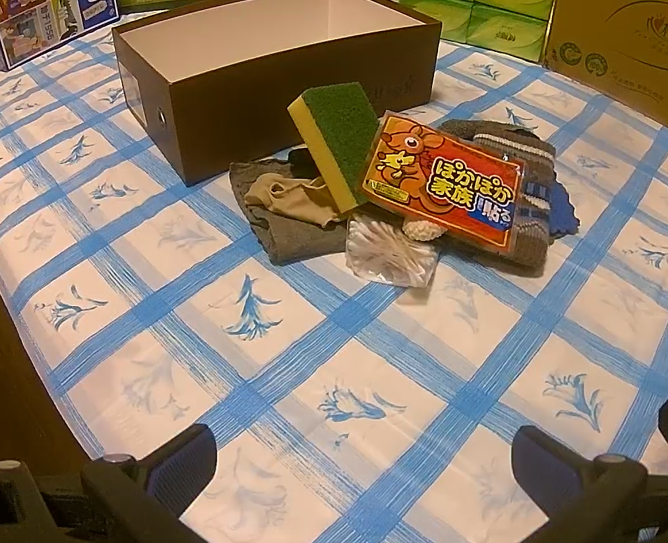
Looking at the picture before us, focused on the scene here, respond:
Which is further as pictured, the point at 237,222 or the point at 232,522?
the point at 237,222

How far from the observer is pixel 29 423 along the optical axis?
877 millimetres

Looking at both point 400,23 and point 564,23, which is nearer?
point 400,23

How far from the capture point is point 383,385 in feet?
1.149

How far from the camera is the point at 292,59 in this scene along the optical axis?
478 millimetres

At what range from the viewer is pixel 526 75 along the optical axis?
72.1 centimetres

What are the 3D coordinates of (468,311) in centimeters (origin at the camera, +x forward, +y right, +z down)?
(39.7, 10.9, 3.2)

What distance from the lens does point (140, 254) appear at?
1.438 feet

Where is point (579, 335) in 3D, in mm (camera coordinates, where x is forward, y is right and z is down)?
(380, 204, 51)

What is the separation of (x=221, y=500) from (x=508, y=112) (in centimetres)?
58.7

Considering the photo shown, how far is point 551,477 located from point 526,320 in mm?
306

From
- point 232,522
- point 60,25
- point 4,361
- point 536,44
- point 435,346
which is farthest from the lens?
point 4,361

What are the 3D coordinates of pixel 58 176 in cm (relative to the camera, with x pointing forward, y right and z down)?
(52.6, -32.7, -11.7)

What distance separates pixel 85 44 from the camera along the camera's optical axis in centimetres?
84.1

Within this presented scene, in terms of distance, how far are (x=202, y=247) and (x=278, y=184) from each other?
9.2cm

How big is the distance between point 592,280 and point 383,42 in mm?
342

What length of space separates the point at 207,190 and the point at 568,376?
0.382 meters

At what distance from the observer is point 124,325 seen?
1.257 feet

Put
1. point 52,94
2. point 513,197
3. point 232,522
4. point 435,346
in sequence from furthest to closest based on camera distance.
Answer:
point 52,94, point 513,197, point 435,346, point 232,522

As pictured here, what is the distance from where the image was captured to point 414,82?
59.8cm

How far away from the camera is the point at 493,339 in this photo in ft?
1.243

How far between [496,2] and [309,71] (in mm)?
456
